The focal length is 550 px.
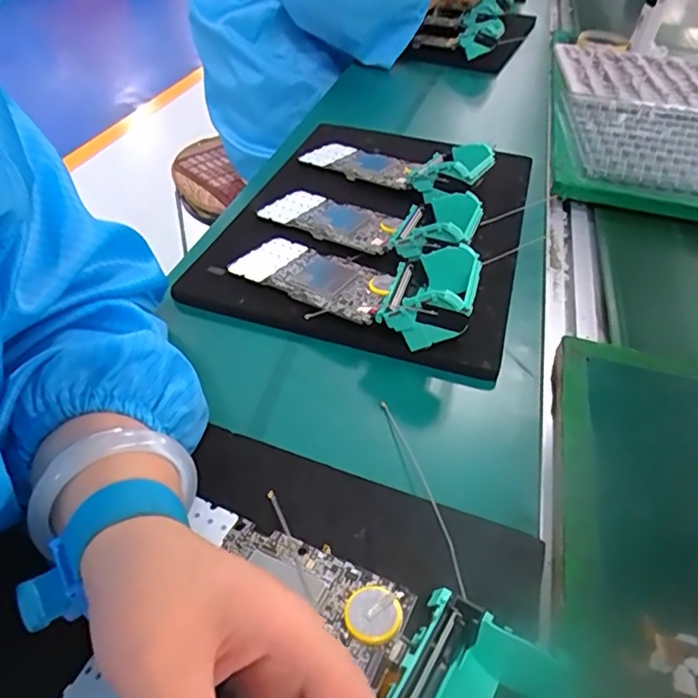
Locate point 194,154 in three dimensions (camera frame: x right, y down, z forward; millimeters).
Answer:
(-323, -406, 1144)

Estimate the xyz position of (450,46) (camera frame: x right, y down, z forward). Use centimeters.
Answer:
(17.3, -51.3, 92.9)

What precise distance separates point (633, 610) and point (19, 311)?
0.311 metres

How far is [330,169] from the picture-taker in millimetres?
572

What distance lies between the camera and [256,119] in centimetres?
95.6

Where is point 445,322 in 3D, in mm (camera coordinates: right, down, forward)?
(63, -18, 357)

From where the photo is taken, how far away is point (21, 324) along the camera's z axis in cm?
25.3

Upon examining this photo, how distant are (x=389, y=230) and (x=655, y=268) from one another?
0.317 m

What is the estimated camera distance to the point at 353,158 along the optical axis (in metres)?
0.597

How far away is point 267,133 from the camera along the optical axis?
0.961 meters

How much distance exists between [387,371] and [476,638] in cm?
18.9

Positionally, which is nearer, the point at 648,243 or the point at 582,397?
the point at 582,397

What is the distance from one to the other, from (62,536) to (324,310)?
8.94 inches

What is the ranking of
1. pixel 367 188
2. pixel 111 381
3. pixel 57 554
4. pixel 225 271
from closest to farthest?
pixel 57 554, pixel 111 381, pixel 225 271, pixel 367 188

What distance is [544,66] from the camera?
0.982 meters

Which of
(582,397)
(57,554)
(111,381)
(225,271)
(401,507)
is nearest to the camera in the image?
(57,554)

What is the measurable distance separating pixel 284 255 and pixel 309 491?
0.223m

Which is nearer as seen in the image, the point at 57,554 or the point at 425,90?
the point at 57,554

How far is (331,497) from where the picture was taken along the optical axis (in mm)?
294

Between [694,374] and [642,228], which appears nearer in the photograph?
[694,374]

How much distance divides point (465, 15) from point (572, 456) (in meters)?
0.940

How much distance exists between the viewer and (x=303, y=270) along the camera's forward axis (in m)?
0.431

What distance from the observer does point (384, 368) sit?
0.385 meters
